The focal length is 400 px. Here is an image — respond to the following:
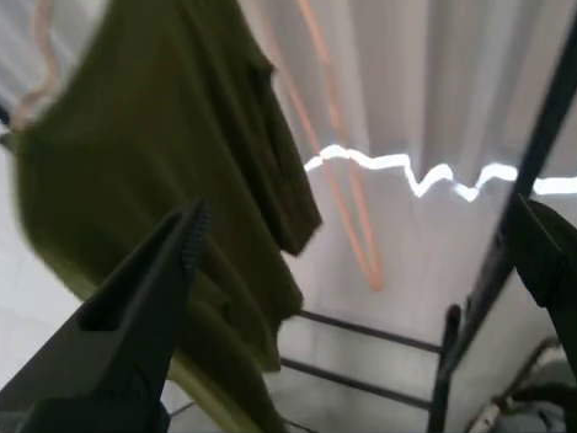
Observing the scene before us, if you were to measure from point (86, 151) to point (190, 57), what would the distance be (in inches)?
6.48

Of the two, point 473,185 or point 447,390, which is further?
point 473,185

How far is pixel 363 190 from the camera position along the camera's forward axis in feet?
4.264

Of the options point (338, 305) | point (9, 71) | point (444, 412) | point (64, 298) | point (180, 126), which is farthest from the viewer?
point (9, 71)

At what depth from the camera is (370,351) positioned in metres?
1.024

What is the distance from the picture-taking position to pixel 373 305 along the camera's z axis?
1086 millimetres

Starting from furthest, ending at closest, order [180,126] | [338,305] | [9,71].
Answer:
[9,71]
[338,305]
[180,126]

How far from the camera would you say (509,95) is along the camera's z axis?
0.938 m

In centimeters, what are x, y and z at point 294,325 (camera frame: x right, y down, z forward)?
(2.0, 30.2, 110.9)

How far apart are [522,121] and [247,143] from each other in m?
0.833

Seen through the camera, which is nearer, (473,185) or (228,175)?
(228,175)

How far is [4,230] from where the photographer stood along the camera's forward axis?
1.548 m

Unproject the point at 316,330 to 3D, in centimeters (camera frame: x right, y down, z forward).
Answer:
(8.0, 31.1, 108.6)

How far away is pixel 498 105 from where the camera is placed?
3.122ft

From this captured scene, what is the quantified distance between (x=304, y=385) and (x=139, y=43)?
879 mm

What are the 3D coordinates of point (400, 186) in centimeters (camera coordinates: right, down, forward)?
(36.8, -10.0, 127.4)

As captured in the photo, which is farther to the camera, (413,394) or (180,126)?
(413,394)

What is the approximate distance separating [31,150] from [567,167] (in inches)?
49.96

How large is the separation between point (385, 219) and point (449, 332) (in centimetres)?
39.0

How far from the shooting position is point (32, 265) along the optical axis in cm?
143.6

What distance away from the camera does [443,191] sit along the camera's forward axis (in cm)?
122.7

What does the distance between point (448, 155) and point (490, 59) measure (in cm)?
35.4

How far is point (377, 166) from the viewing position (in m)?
1.337
